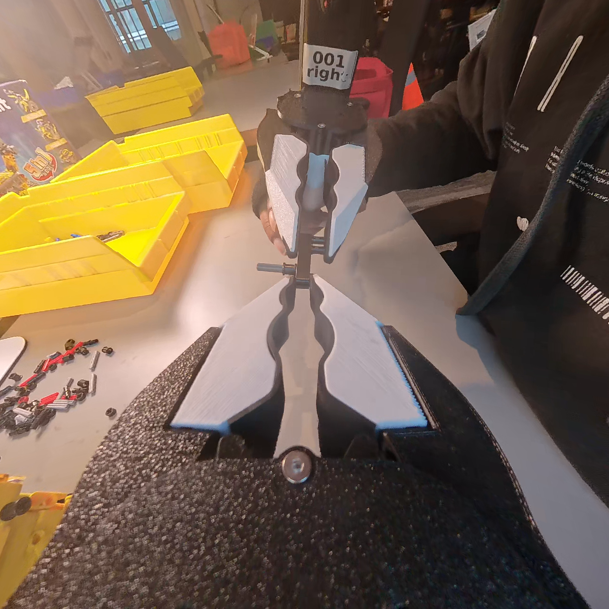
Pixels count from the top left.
1. Of the spot at pixel (x=593, y=530) and the spot at pixel (x=48, y=324), which has the smaller depth? Reply in plain English.
In the depth comparison of the spot at pixel (x=593, y=530) and the spot at pixel (x=48, y=324), the closer one is the spot at pixel (x=593, y=530).
2. In terms of depth, which comes first from the camera: the spot at pixel (x=210, y=189) or the spot at pixel (x=476, y=300)? Reply in plain English.
Of the spot at pixel (x=210, y=189) and the spot at pixel (x=476, y=300), the camera is closer to the spot at pixel (x=476, y=300).
3. Which sits in front relative to the camera, the spot at pixel (x=279, y=373) or the spot at pixel (x=570, y=16)? Reply in plain English.
In this photo, of the spot at pixel (x=279, y=373) and the spot at pixel (x=570, y=16), the one closer to the camera is the spot at pixel (x=279, y=373).
4. Any idea how far the spot at pixel (x=237, y=233) is from the spot at pixel (x=210, y=189) (centimetres)? Reply in plain English.
The actual distance between the spot at pixel (x=237, y=233) and the spot at pixel (x=210, y=189) is close to 11.2 centimetres.
5. How far back from the lens is the spot at pixel (x=237, y=233) (centimetres)? Reply in plain English.
The camera sees the spot at pixel (x=237, y=233) at a depth of 41.2 centimetres.
6. Between the spot at pixel (x=570, y=16) and the spot at pixel (x=48, y=324), how far is it (centimetres)? Reply in plain English.
The distance from the spot at pixel (x=48, y=324) to the spot at pixel (x=570, y=16) is 58.1 centimetres.
